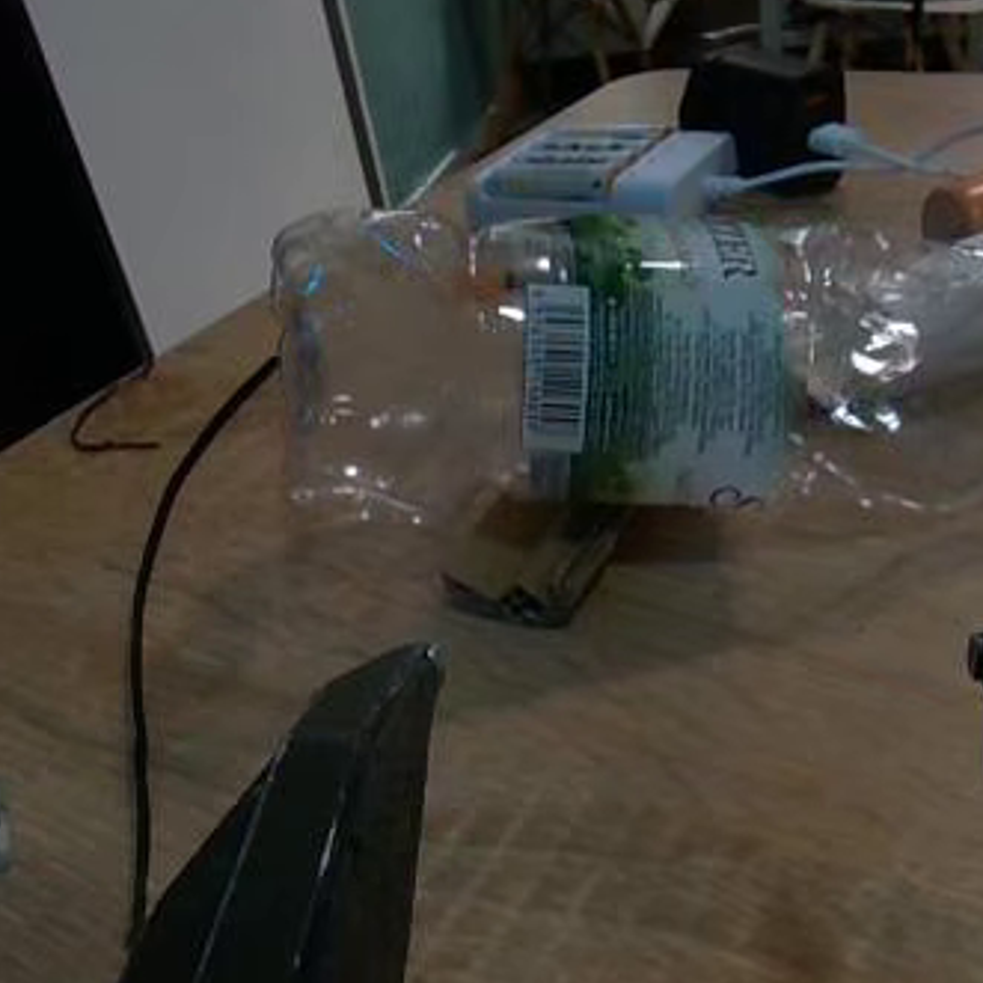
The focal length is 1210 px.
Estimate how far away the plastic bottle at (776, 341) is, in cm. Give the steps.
True span ≈ 5.4 cm
Edge pixels: (776, 236), (776, 503)
Span in pixels = 503 − 236 = 267 px
Depth = focal length × true span / span in pixels = 1210 × 5.4 / 267 = 24.5 cm
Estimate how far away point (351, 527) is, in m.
0.274
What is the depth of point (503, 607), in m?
0.240
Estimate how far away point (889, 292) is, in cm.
26.2
